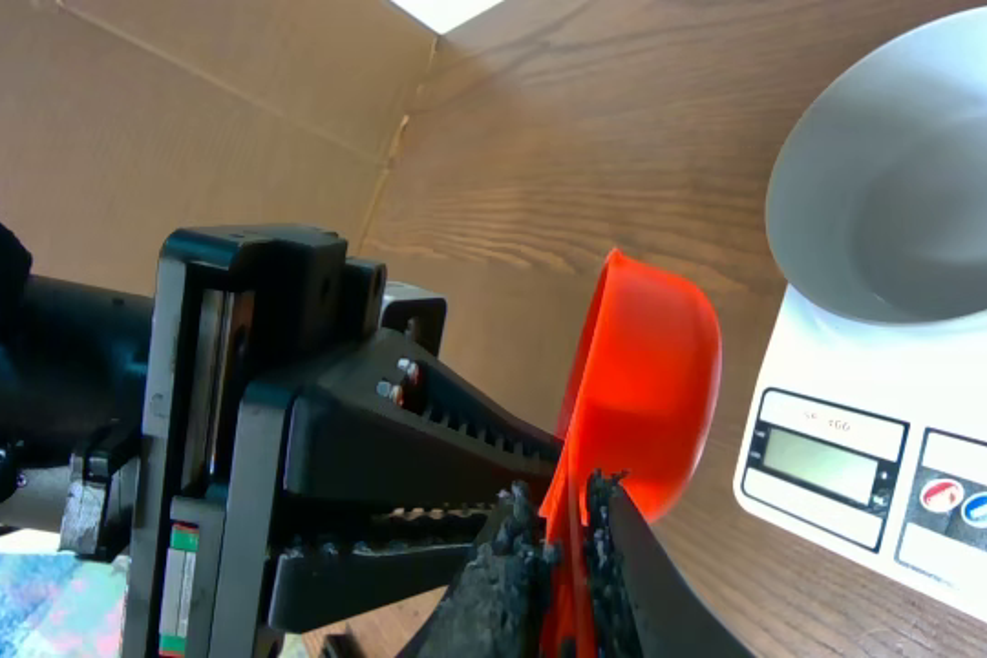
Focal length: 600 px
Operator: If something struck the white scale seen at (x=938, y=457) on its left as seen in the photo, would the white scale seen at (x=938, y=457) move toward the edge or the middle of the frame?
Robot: the edge
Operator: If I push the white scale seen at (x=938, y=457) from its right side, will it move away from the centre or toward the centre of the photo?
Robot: toward the centre
